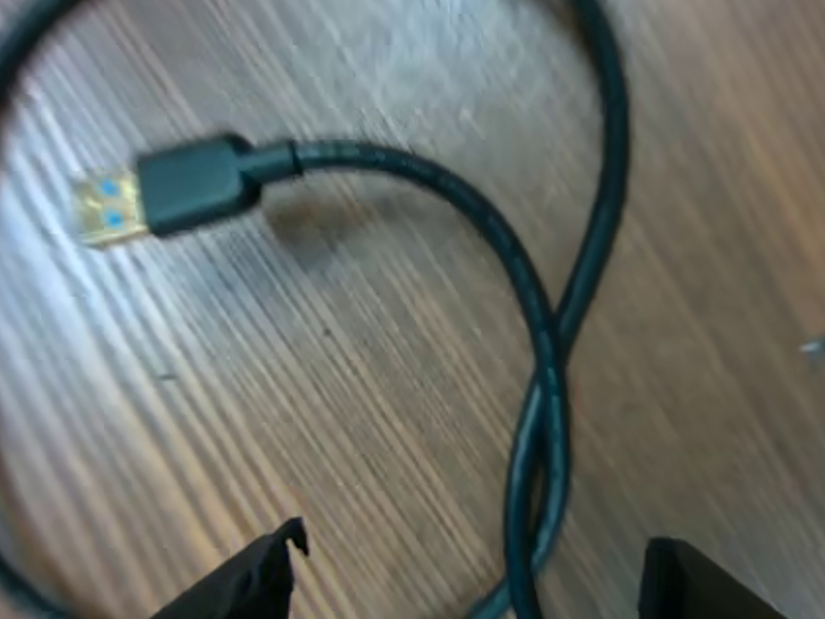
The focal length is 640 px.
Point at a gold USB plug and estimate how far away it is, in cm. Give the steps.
Location: (109, 191)
Opposite edges: (102, 176), (116, 242)
Span in the image = √((116 − 102)² + (242 − 176)²) = 67 px
Physical span ≈ 1.2 cm
Depth = focal length × physical span ÷ span in the image = 640 × 1.2 ÷ 67 = 11.5 cm
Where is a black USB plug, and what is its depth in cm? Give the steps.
Location: (195, 181)
Opposite edges: (78, 217), (295, 155)
Span in the image = √((295 − 78)² + (217 − 155)²) = 226 px
Physical span ≈ 4.1 cm
Depth = focal length × physical span ÷ span in the image = 640 × 4.1 ÷ 226 = 11.6 cm
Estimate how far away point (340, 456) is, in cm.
14.6
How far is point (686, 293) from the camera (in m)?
0.134
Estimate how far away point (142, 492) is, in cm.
15.3
